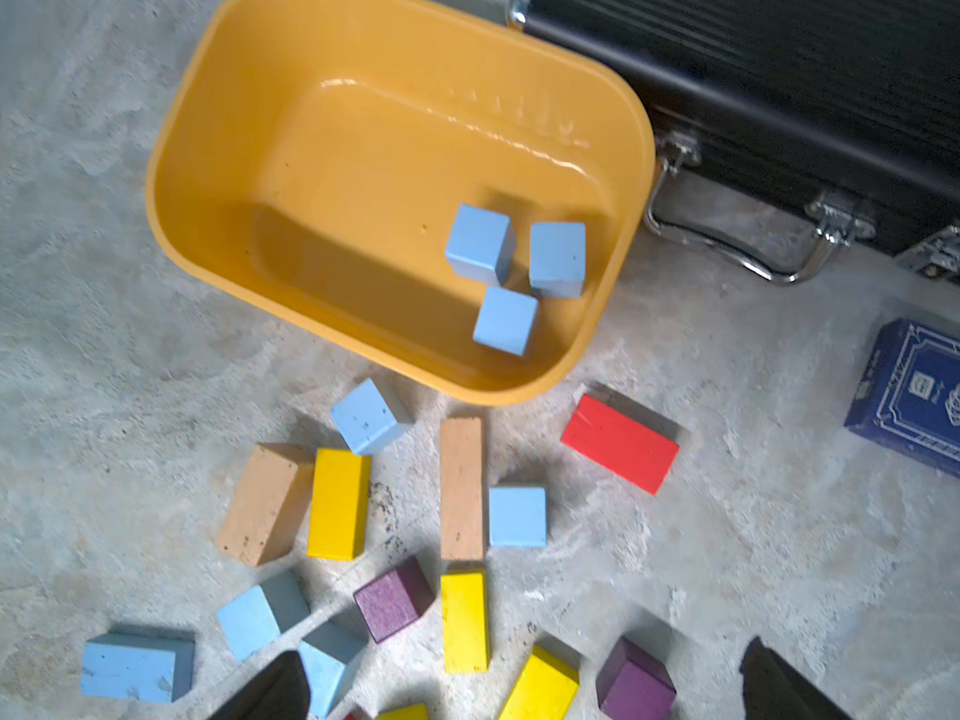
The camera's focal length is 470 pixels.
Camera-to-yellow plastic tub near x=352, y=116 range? Approximately 298 mm.
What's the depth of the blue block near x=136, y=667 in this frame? It's roughly 276 mm from the lens.
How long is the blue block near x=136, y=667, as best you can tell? close to 65 mm
